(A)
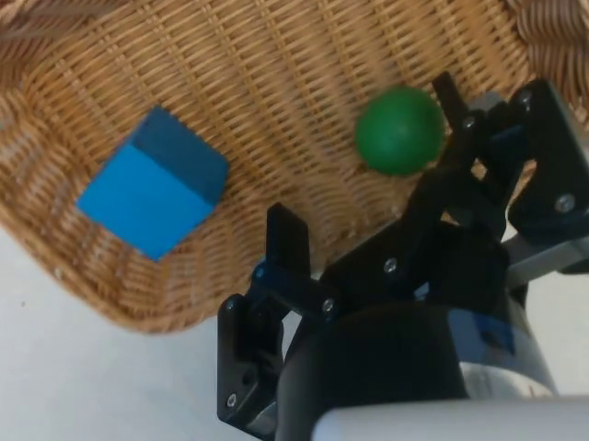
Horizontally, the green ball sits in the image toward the right.
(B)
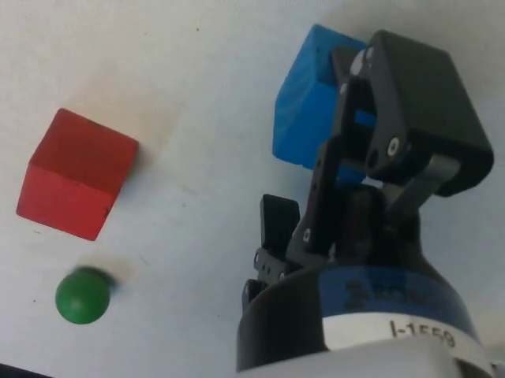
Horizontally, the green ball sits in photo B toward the left.
